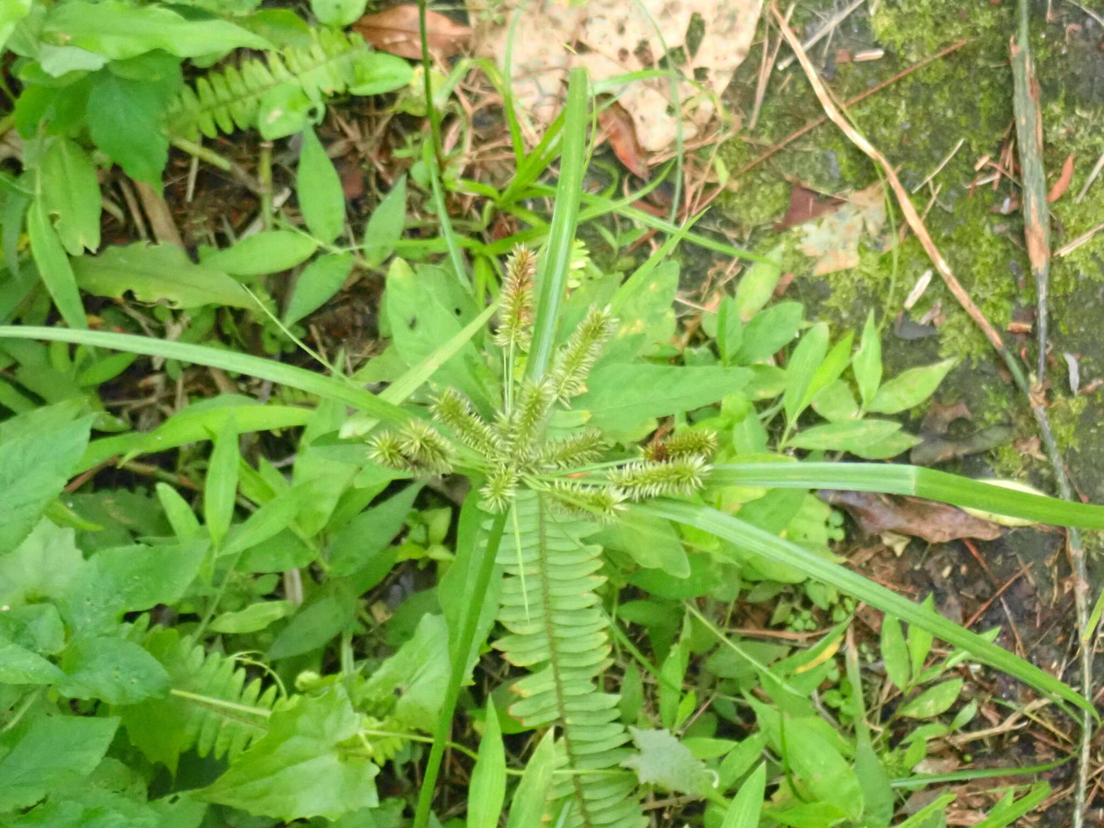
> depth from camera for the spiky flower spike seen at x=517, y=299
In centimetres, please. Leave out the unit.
32.5
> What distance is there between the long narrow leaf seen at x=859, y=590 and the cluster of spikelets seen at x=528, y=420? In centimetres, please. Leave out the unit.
11.4
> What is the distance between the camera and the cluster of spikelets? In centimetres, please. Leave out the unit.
32.3
